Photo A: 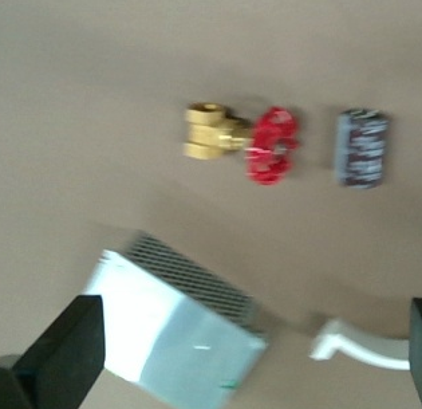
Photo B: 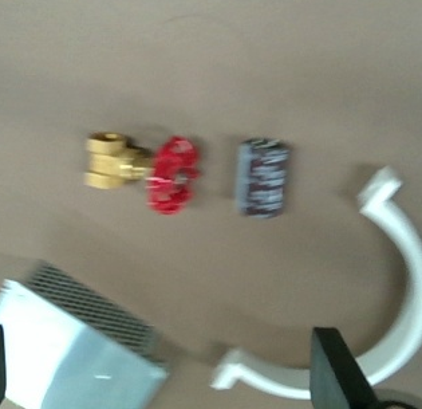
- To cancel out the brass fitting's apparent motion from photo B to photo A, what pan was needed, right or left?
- right
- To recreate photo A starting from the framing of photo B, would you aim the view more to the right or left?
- left
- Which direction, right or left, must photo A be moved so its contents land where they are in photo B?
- left
